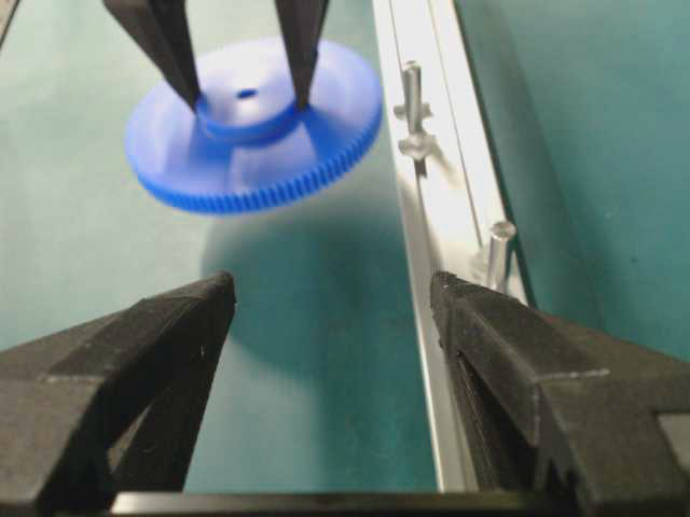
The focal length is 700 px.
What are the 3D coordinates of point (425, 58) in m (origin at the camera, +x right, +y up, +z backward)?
(0.060, 0.149, -0.497)

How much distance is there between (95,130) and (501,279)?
339 millimetres

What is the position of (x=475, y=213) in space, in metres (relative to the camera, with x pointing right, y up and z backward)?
(0.080, 0.033, -0.416)

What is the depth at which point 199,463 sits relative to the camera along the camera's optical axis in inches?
14.48

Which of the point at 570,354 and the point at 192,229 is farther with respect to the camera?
the point at 192,229

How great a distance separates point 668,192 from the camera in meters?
0.42

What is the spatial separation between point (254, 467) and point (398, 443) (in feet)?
0.25

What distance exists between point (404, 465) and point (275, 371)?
9.0 centimetres

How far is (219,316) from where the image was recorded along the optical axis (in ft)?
0.47

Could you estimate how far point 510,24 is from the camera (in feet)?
1.75

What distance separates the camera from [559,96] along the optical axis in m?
0.48

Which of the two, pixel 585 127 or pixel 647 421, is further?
pixel 585 127

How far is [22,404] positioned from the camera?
0.08 metres

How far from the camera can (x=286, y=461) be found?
14.24 inches

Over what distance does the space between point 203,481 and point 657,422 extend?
316mm

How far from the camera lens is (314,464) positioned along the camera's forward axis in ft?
1.18

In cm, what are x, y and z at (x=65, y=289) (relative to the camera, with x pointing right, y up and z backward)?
(-17.6, -1.3, -44.8)

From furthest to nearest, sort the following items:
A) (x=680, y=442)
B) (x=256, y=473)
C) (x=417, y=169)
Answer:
(x=417, y=169), (x=256, y=473), (x=680, y=442)

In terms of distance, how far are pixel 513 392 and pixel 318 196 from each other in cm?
36.7

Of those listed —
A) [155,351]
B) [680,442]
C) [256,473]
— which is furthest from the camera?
[256,473]

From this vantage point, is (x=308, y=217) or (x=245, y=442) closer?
(x=245, y=442)

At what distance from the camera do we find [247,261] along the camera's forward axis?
1.443 feet

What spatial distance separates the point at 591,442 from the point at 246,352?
0.33 metres
